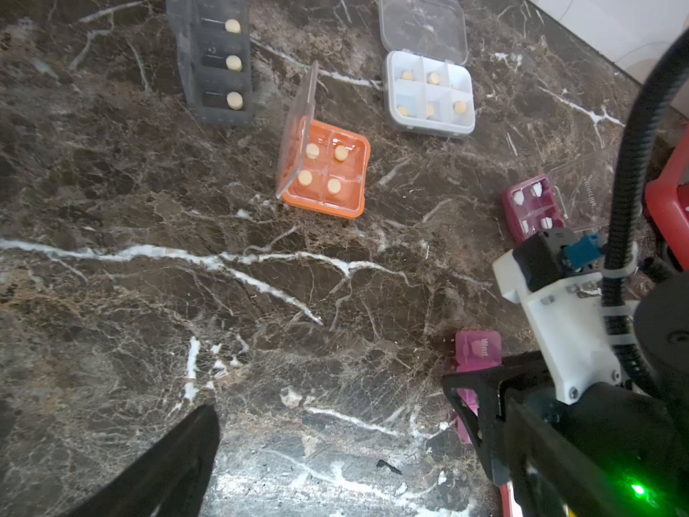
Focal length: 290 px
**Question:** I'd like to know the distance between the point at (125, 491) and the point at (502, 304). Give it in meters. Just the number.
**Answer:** 0.305

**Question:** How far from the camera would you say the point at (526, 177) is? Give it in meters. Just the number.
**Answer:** 0.318

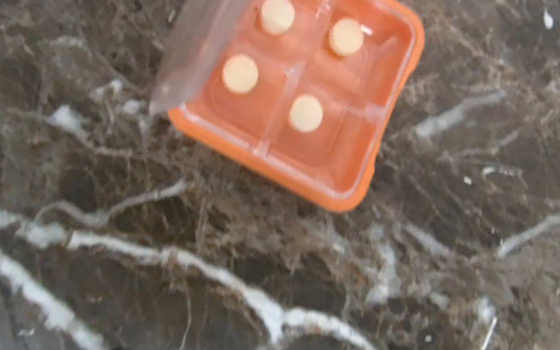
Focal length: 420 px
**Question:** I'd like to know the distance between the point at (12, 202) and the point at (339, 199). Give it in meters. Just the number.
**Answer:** 0.097

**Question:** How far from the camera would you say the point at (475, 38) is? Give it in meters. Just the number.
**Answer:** 0.164

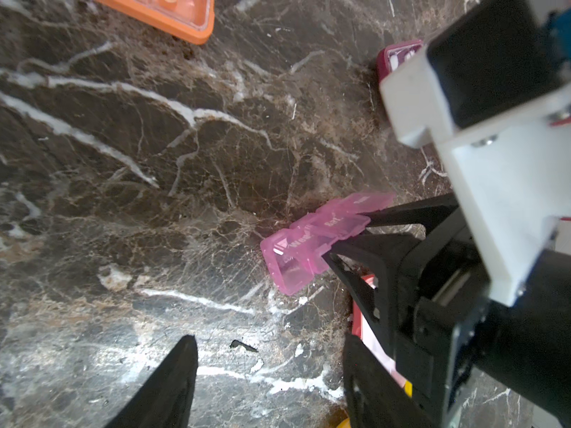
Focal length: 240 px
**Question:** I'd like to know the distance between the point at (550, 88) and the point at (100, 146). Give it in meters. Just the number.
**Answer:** 0.181

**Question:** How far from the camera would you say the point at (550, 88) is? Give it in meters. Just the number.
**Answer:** 0.069

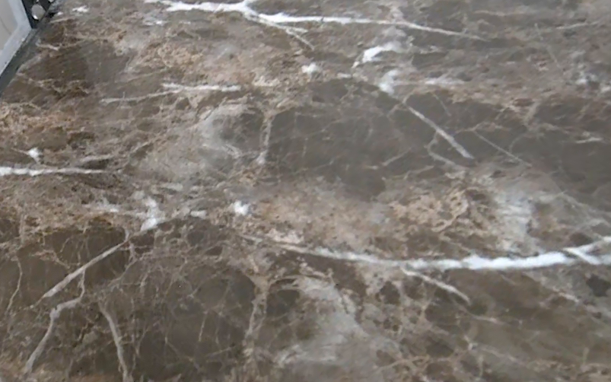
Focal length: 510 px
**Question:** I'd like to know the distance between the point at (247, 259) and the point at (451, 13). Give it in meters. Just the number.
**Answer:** 0.204

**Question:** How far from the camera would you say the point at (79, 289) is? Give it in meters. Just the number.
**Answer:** 0.211

